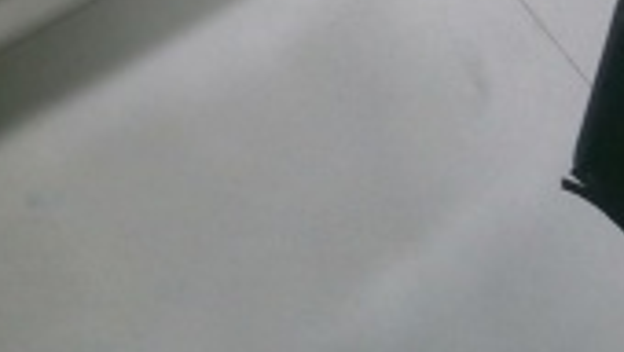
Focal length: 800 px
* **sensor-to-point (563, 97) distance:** 15.8 cm.
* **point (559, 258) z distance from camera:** 14.9 cm.
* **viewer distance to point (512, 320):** 14.3 cm.
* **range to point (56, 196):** 12.3 cm.
